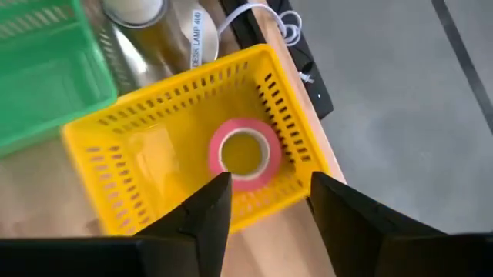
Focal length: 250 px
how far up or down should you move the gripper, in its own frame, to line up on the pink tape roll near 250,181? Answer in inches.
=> down 1.8
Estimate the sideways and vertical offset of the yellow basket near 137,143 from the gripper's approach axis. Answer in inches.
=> left 4.3 and down 0.9
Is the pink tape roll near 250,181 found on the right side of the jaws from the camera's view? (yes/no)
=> No
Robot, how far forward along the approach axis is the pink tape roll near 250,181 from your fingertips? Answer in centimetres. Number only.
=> 7.8
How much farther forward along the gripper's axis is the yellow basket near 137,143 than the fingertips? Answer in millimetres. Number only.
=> 102
